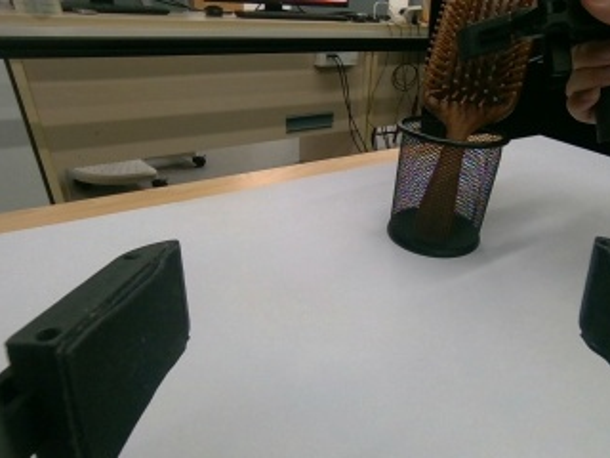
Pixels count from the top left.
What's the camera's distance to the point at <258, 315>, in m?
Approximately 0.27 metres.
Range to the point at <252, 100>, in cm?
Approximately 147 centimetres.
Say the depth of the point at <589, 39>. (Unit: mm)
Approximately 284 millimetres.
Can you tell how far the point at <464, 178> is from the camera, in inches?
Approximately 12 inches.
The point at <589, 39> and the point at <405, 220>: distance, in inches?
Approximately 8 inches.
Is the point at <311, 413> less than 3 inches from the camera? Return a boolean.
False
